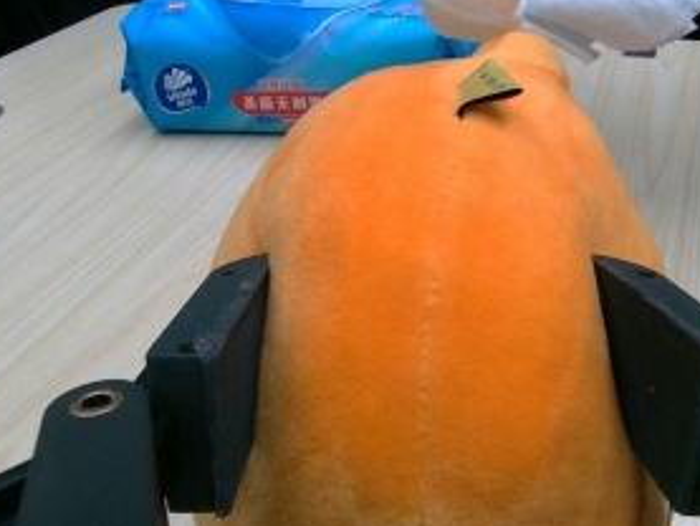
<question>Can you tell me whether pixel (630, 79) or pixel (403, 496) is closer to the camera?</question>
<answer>pixel (403, 496)</answer>
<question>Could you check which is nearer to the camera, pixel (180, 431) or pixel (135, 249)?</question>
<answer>pixel (180, 431)</answer>
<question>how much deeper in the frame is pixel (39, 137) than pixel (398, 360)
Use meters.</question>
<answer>approximately 0.30 m</answer>
